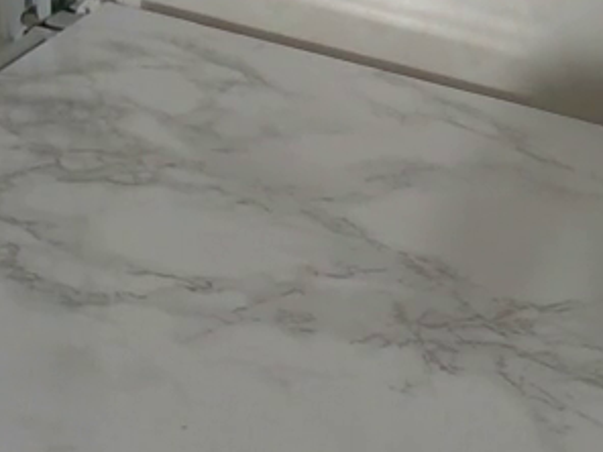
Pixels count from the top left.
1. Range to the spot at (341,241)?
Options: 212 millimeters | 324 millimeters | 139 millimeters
324 millimeters
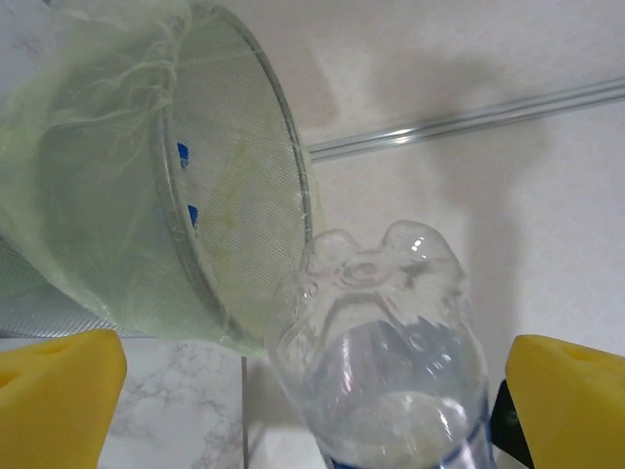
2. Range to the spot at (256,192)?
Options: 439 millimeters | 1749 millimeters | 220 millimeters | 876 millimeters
439 millimeters
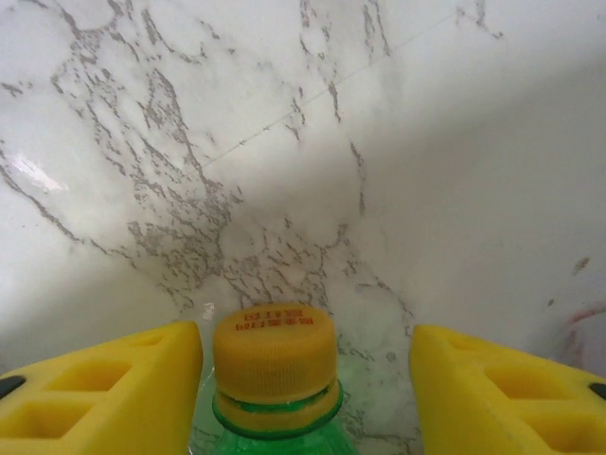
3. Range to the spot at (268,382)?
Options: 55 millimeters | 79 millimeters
79 millimeters
